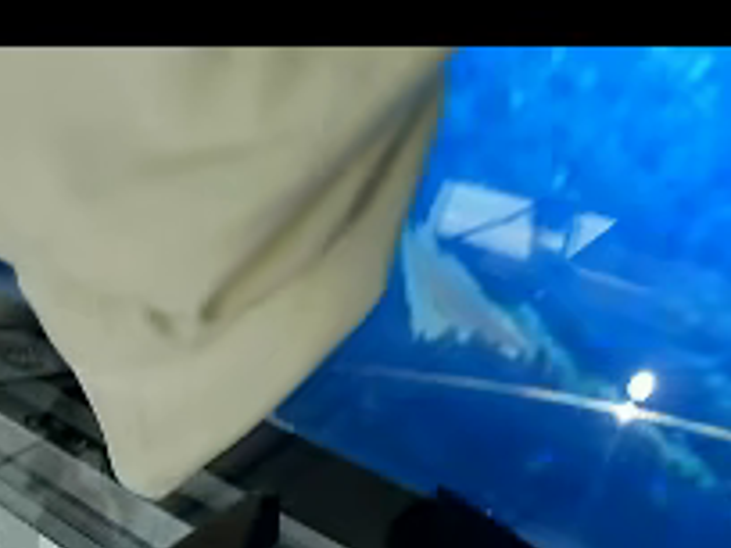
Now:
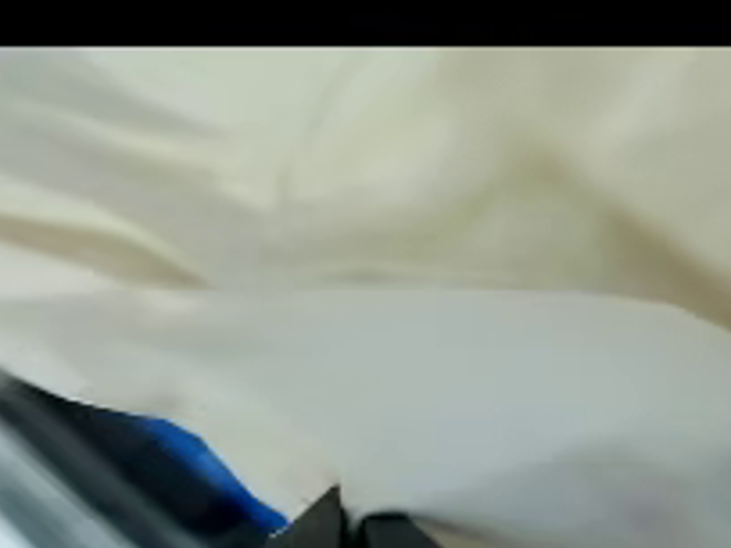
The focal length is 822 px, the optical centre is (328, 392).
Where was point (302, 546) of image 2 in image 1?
on the gripper
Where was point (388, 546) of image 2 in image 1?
on the gripper
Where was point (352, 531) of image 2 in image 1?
on the gripper
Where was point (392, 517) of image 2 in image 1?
on the gripper
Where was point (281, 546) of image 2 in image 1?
on the gripper
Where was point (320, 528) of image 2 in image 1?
on the gripper
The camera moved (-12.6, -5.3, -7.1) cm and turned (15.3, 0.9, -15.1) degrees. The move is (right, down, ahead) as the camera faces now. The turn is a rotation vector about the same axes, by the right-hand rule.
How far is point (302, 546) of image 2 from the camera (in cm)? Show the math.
Match in image 1: it moves with the camera, so can't triangulate
Estimated depth ≈ 13.5 cm
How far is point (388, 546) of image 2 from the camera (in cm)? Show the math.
Match in image 1: it moves with the camera, so can't triangulate
Estimated depth ≈ 13.6 cm
